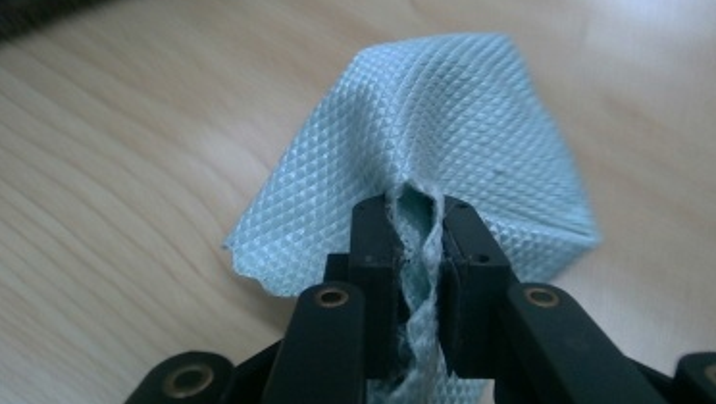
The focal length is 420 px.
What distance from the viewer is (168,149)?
0.161m

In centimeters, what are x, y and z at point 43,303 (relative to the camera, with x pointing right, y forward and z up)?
(-10.4, 14.1, -3.4)

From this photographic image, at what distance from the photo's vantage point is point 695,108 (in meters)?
0.161

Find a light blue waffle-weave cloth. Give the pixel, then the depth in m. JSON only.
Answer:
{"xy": [466, 139], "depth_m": 0.126}

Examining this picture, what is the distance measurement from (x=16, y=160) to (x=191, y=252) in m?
0.081

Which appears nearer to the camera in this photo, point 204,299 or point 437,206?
point 437,206

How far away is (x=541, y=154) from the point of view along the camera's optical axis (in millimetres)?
136

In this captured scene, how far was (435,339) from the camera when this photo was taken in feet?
0.281

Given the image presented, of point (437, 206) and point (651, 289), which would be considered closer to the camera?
point (437, 206)

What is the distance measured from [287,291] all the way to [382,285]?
4.7cm

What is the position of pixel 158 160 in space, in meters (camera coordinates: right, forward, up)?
(-0.075, 0.160, 0.016)

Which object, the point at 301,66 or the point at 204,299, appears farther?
the point at 301,66

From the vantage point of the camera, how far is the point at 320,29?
18.1 cm

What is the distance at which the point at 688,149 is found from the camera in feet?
0.506

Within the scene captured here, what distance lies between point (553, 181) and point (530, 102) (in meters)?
0.032

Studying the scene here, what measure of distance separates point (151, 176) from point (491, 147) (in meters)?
0.122

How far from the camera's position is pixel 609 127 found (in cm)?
15.9

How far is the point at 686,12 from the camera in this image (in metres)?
0.179
